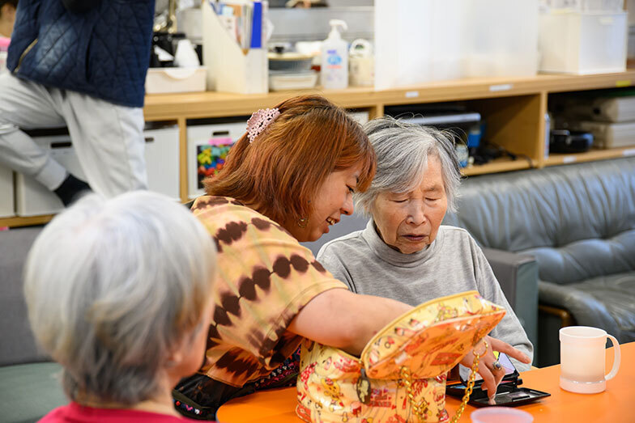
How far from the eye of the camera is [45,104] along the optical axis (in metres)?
2.62

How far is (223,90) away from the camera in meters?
3.20

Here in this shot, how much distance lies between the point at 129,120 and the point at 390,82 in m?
1.25

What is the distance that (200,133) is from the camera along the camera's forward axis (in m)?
2.96

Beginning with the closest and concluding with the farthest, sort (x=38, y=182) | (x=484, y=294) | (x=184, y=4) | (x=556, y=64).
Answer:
(x=484, y=294) < (x=38, y=182) < (x=184, y=4) < (x=556, y=64)

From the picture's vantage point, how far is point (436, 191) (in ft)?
5.98

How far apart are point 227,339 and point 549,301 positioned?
200 centimetres

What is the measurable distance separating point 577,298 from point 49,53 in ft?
6.66

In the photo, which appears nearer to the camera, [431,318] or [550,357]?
[431,318]

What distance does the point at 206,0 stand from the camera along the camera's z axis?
10.3 feet

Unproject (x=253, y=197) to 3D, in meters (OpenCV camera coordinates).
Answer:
(-0.12, -0.02, 1.44)

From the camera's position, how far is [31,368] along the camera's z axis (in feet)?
8.09

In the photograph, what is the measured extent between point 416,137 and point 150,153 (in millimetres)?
1336

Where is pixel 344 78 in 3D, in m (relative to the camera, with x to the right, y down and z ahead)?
(0.11, -0.56, 3.34)

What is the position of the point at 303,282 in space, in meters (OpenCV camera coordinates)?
(-0.02, 0.11, 1.25)

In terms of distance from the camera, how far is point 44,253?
2.60 feet

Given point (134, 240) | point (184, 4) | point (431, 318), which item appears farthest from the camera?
point (184, 4)

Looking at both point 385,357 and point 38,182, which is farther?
point 38,182

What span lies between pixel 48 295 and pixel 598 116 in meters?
3.91

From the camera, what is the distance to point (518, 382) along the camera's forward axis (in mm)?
1459

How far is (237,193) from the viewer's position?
144 centimetres

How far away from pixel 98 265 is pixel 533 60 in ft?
11.4

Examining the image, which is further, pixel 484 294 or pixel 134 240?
pixel 484 294
